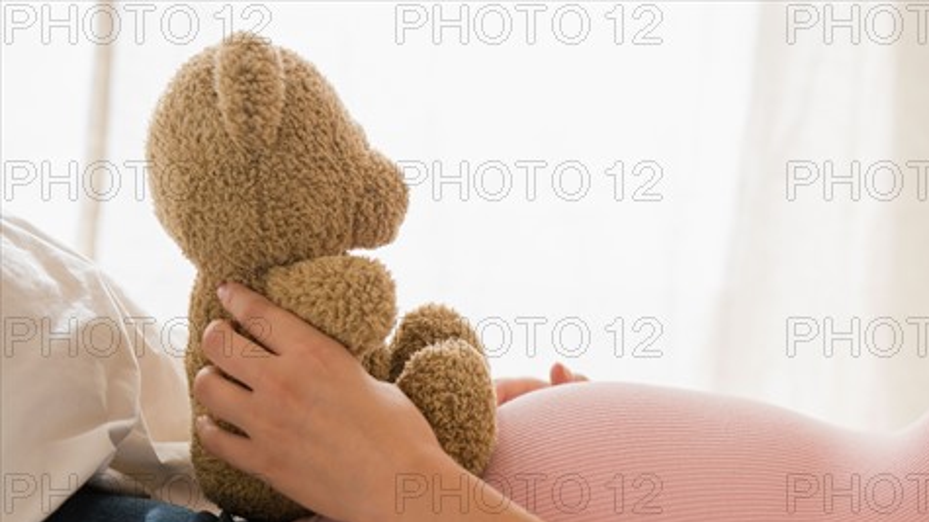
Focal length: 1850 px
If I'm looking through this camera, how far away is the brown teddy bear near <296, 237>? 34.4 inches
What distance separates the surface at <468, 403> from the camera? 35.6 inches
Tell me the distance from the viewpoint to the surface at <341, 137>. 34.8 inches
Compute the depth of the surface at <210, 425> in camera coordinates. 35.1 inches
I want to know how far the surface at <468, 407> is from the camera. 35.5 inches
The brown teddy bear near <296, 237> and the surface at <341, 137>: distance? 2.1 inches
